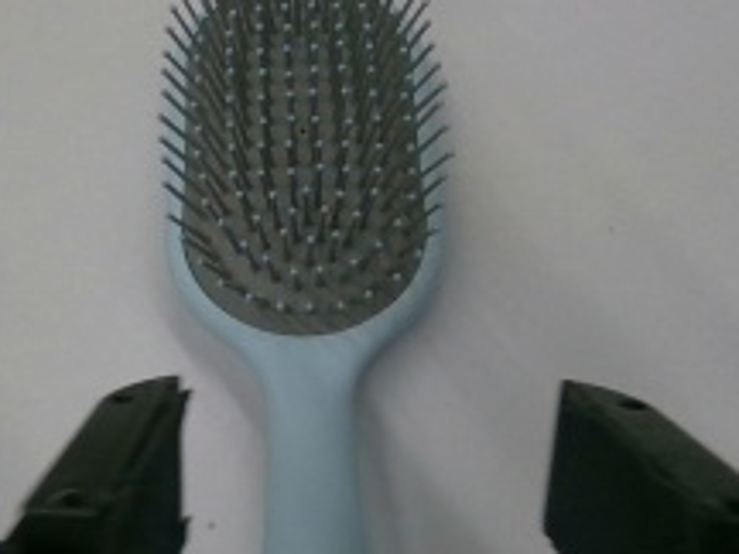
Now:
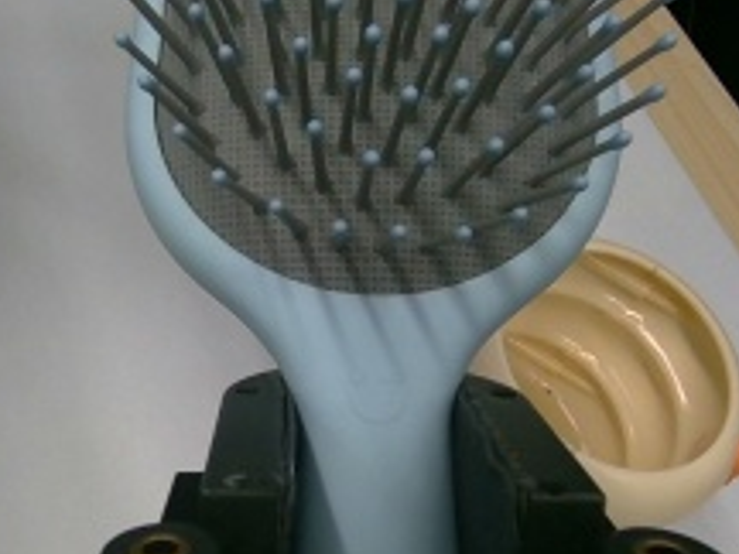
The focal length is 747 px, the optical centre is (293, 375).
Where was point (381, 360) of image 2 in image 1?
moved
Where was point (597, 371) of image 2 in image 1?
out of view
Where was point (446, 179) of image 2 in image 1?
moved
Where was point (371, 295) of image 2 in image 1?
moved
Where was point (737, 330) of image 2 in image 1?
out of view
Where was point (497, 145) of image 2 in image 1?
moved
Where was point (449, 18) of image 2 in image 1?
moved
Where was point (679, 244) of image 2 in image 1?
out of view
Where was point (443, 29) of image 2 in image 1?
moved
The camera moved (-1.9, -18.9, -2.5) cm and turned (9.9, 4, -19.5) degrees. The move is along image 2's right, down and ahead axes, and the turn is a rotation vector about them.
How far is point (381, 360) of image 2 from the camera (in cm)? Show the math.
In image 1: it moved, so can't triangulate
Depth ≈ 9.4 cm
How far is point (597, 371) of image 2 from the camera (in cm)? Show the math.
In image 1: out of view, so can't triangulate
Depth ≈ 27.7 cm
